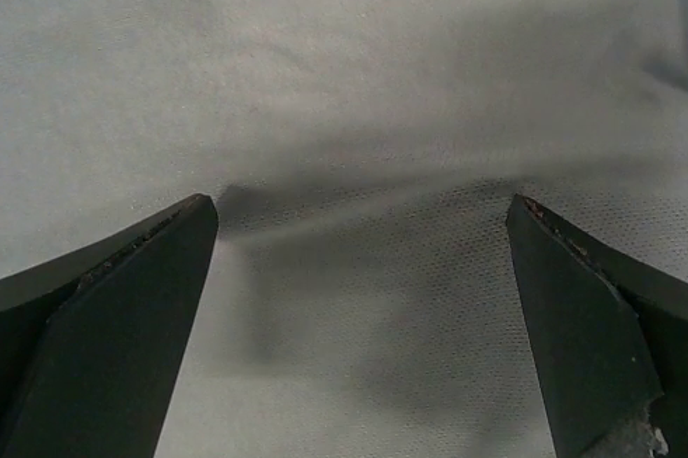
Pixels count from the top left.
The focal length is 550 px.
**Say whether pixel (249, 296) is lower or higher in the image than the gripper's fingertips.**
lower

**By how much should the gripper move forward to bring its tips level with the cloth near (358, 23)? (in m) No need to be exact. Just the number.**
0.03

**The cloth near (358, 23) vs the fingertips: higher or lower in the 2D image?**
higher

